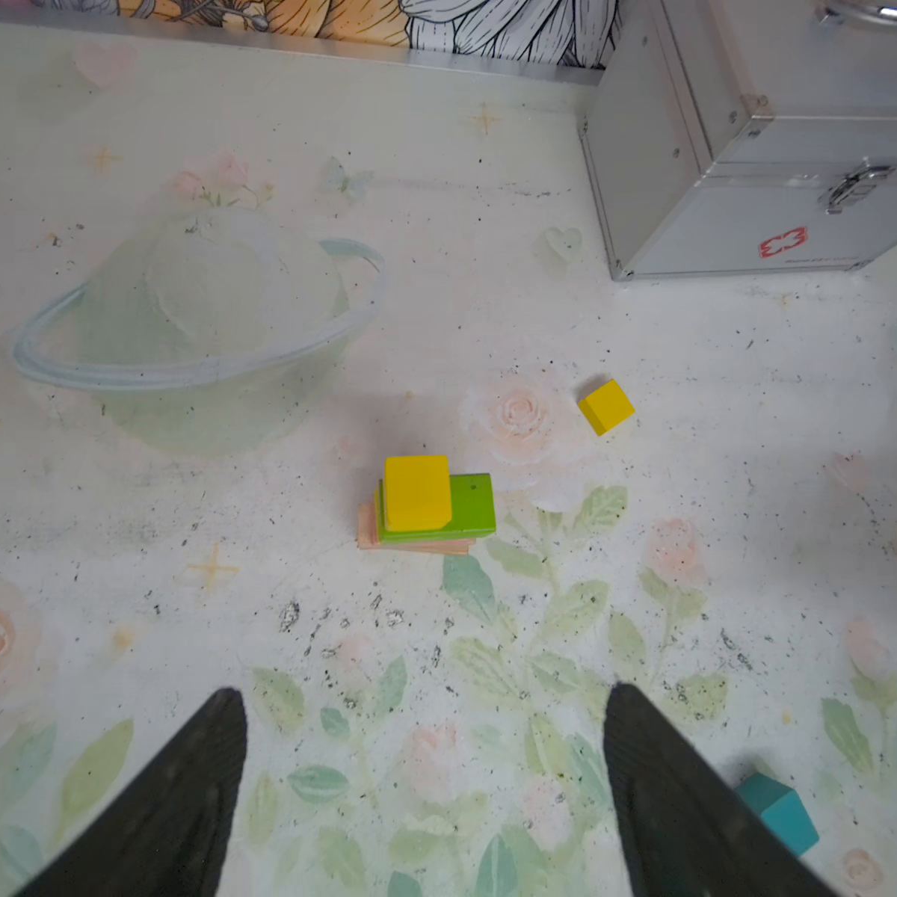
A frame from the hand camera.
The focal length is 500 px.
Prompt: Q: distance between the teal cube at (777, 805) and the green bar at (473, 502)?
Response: 27.2 centimetres.

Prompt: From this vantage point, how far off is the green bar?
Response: 26.6 centimetres.

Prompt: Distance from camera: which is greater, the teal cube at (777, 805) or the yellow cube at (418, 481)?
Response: The teal cube.

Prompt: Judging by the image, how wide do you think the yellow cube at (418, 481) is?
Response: 3.1 centimetres.

